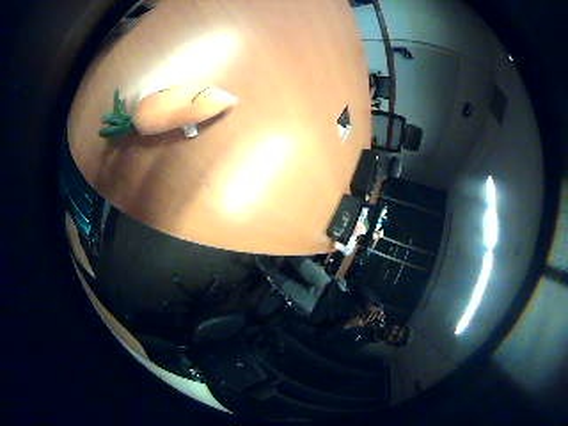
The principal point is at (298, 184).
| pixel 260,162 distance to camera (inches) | 12.4 |
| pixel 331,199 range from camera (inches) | 29.7 |
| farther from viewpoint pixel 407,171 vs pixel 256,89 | pixel 407,171 |
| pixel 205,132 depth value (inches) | 7.7 |
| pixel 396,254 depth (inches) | 127.9 |
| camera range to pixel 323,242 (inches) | 34.7 |
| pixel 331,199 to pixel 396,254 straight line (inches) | 181.1 |
